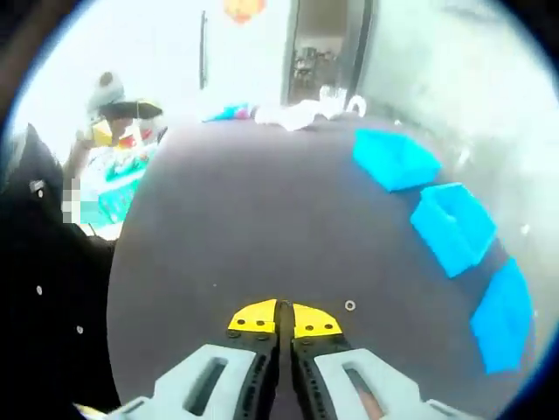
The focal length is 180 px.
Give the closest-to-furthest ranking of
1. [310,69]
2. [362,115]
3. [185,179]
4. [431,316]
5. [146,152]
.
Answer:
[431,316], [185,179], [362,115], [146,152], [310,69]

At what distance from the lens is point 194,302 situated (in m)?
0.132

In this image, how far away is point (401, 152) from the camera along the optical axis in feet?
1.133

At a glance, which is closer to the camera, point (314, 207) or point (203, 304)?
point (203, 304)

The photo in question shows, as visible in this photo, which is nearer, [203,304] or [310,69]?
[203,304]

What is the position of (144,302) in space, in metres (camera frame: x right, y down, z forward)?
(-0.136, 0.081, 0.119)

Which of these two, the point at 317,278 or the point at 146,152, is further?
the point at 146,152

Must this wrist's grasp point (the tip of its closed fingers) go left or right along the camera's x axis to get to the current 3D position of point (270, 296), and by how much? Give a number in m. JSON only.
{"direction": "left", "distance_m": 0.027}

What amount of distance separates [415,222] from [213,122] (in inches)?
19.14

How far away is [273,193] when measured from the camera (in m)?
0.233

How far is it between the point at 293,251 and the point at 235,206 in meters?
0.089

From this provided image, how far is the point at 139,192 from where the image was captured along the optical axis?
0.214 metres

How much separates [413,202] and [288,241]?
221 millimetres

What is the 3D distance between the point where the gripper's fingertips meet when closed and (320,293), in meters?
0.032

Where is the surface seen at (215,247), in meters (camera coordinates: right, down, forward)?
(-0.074, 0.032, 0.172)

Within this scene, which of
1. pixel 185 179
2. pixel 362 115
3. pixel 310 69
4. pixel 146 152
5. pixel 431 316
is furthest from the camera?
pixel 310 69

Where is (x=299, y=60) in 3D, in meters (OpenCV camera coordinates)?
(0.082, -1.285, 1.142)

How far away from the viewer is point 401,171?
0.777ft

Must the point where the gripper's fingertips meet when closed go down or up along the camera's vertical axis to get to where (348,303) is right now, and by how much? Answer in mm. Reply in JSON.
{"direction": "down", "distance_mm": 23}

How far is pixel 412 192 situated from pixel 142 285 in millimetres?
407

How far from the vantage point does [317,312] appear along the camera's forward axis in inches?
3.41

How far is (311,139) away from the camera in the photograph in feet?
1.174

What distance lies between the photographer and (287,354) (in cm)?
10.9

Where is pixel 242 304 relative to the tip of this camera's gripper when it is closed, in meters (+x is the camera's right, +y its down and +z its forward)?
(-0.050, 0.019, 0.010)

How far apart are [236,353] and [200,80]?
171.4cm

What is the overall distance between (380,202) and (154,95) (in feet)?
6.091

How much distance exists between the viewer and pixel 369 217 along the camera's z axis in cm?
22.1
